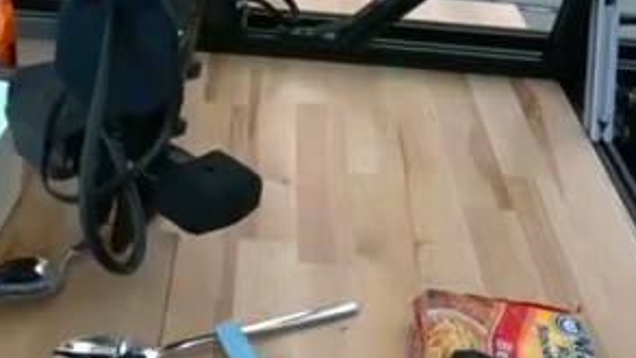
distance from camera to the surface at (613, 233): 58.5 cm
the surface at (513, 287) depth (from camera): 52.0 cm
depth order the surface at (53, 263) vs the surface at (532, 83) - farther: the surface at (532, 83)
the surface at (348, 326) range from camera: 46.7 cm
